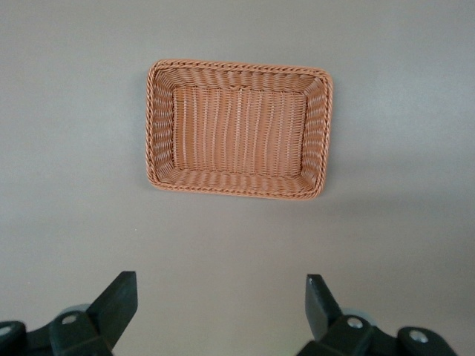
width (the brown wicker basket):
24.4 cm
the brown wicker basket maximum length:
34.3 cm
